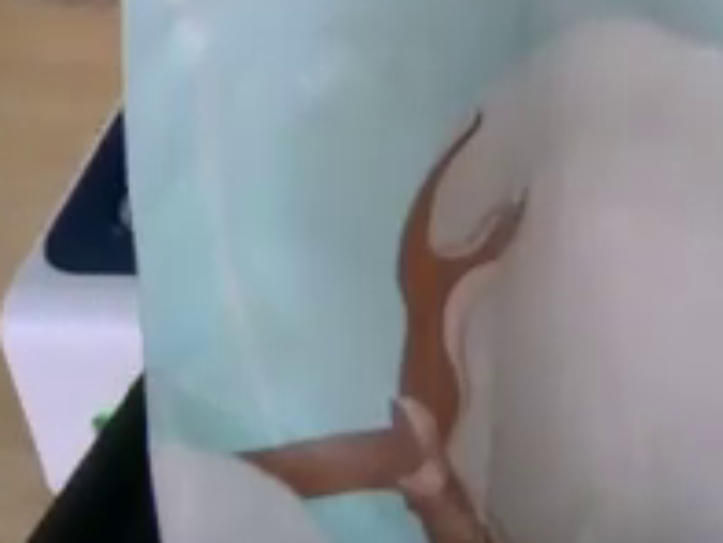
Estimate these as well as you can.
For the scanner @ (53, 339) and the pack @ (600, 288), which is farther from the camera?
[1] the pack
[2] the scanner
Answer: [2] the scanner
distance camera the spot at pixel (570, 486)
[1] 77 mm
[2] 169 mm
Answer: [1] 77 mm
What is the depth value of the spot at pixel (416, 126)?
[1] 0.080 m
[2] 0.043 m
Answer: [1] 0.080 m
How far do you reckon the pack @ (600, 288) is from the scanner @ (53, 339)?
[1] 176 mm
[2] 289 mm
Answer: [1] 176 mm
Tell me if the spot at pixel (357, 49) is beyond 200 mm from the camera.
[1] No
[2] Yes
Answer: [1] No
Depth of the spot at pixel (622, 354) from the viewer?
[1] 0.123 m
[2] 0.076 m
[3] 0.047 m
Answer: [2] 0.076 m
